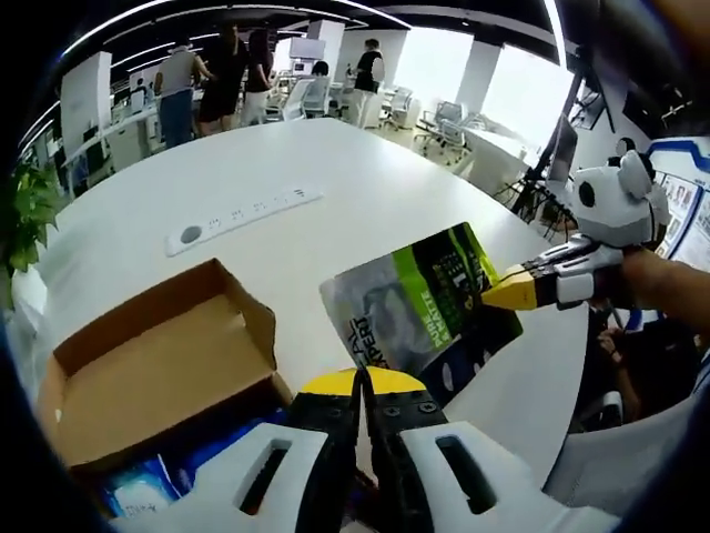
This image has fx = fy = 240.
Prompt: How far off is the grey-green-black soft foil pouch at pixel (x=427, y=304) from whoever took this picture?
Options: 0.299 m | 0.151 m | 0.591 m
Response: 0.151 m

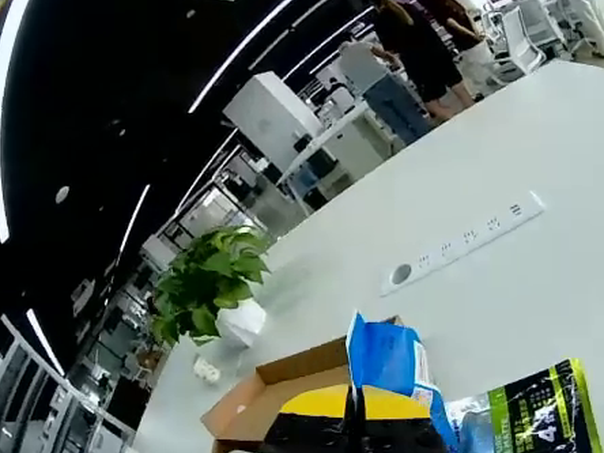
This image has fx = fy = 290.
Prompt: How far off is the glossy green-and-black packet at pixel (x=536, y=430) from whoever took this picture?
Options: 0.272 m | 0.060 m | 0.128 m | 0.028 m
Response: 0.128 m

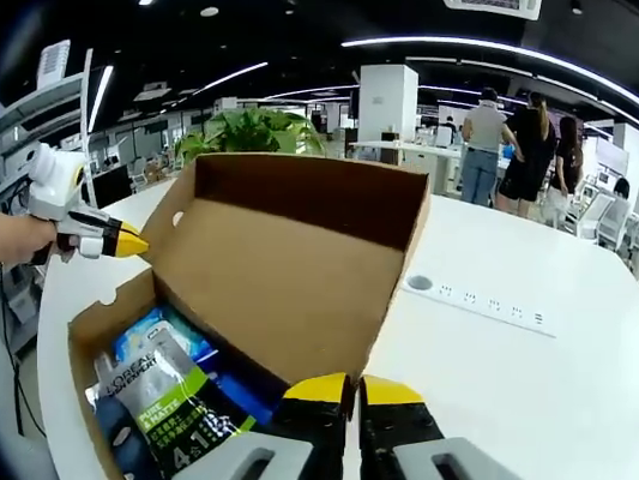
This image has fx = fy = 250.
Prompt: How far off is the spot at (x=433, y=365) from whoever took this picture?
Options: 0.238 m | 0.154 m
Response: 0.238 m

